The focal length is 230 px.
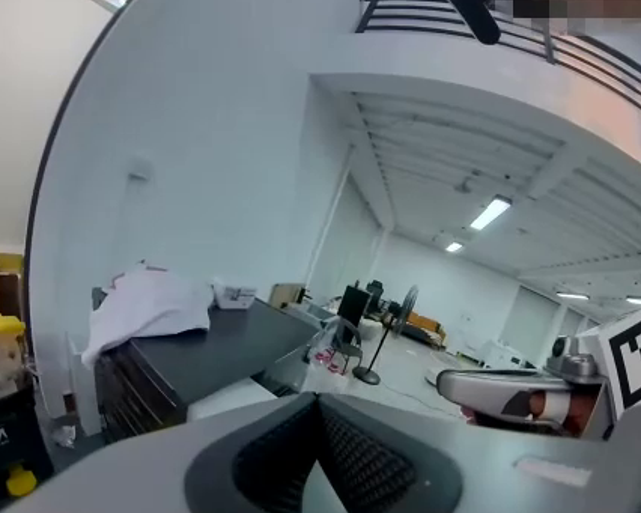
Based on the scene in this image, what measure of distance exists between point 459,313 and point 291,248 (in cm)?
525.1

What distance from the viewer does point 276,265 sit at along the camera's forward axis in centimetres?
197.4

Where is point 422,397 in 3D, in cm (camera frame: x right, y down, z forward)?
(147.1, 197.3, 270.4)

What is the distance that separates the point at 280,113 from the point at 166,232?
1.058 meters

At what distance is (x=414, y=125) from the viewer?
207.7cm

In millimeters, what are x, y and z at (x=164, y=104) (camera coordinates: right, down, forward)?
(-655, -677, 785)

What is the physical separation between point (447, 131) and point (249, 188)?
1.906 meters

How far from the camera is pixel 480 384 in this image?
0.469 ft

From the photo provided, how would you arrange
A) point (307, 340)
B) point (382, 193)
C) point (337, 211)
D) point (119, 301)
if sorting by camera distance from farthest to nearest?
1. point (382, 193)
2. point (337, 211)
3. point (307, 340)
4. point (119, 301)

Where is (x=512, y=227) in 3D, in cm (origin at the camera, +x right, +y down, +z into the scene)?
(316.0, -55.8, 316.3)

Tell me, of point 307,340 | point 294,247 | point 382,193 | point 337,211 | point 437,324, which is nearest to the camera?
point 307,340

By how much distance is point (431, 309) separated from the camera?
18.085 ft

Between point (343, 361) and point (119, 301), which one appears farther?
point (343, 361)

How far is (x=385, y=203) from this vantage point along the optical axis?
476.4 cm

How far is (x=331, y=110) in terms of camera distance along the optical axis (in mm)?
1950

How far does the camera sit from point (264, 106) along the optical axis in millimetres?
1276

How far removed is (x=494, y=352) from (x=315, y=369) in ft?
18.899

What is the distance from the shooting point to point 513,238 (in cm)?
347.1

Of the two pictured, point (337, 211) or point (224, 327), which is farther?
point (337, 211)

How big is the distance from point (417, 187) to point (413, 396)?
317.2cm

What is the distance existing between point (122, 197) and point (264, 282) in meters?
1.259

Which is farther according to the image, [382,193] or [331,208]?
[382,193]

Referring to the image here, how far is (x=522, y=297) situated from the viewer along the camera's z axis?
4.844m
